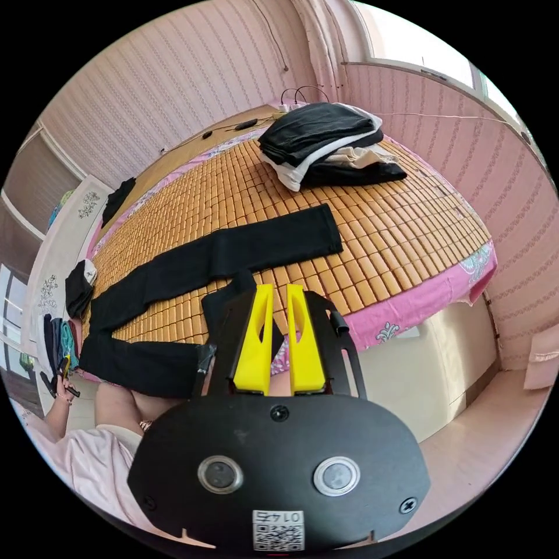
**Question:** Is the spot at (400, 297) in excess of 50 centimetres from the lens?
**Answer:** No

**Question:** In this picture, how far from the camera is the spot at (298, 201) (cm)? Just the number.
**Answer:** 35.7

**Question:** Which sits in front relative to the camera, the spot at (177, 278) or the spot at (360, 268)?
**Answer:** spot at (360, 268)

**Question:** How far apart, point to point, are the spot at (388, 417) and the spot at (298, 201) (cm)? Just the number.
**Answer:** 40.2

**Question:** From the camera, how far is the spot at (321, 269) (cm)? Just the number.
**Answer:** 28.6

